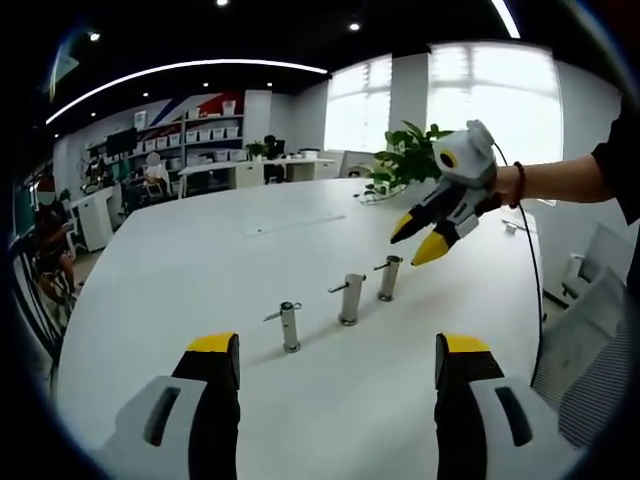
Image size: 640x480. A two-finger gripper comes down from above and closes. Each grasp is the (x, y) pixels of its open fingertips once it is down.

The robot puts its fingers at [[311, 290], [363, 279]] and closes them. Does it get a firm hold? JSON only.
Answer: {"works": false, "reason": "misses"}

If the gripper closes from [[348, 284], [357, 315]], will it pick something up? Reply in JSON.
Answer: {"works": true}

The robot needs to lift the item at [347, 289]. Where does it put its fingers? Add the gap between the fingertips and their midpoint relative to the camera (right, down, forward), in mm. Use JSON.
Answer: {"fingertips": [[318, 306], [375, 293]], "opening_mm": 73, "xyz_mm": [18, 65, 238]}

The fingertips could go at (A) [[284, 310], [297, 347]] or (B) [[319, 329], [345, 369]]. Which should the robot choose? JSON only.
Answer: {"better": "A", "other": "misses"}

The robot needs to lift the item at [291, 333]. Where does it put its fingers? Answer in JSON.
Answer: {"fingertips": [[265, 342], [305, 315]]}

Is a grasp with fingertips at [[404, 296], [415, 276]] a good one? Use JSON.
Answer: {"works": false, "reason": "misses"}

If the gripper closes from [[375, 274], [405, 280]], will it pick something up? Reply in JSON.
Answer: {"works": true}

